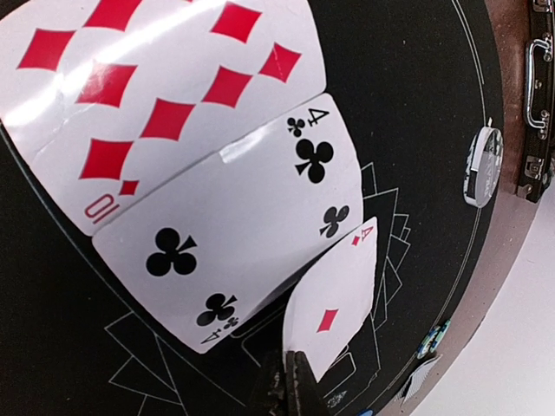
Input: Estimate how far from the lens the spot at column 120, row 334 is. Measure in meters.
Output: 0.078 meters
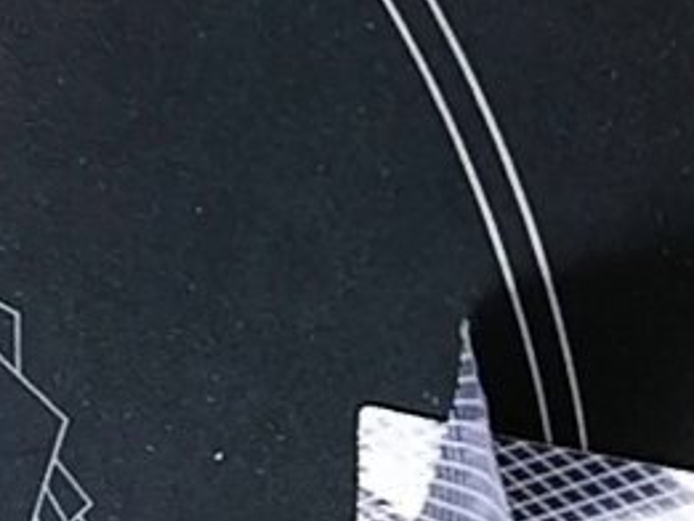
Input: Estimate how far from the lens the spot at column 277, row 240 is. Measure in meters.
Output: 0.155 meters
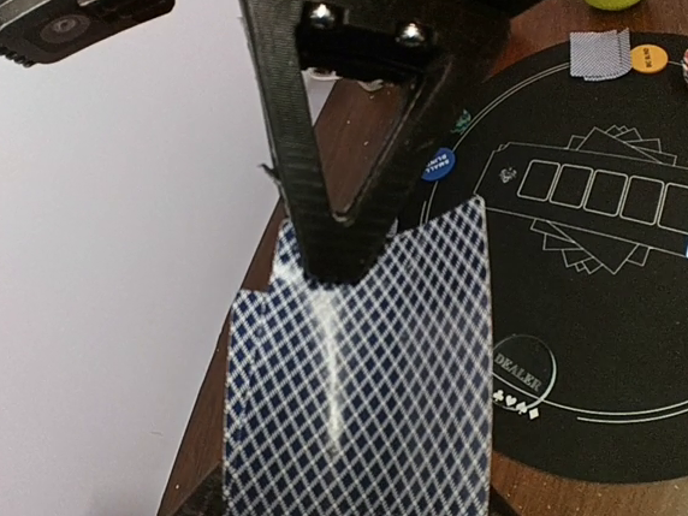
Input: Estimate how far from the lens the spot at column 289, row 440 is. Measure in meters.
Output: 0.077 meters
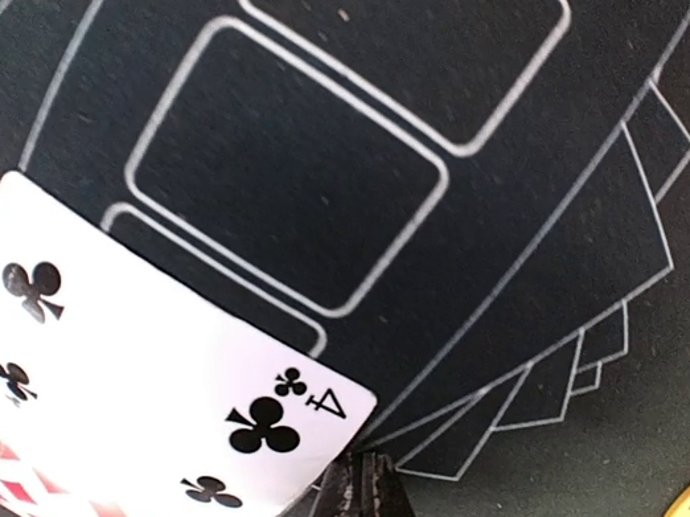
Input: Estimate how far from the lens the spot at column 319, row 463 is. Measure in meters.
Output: 0.091 meters
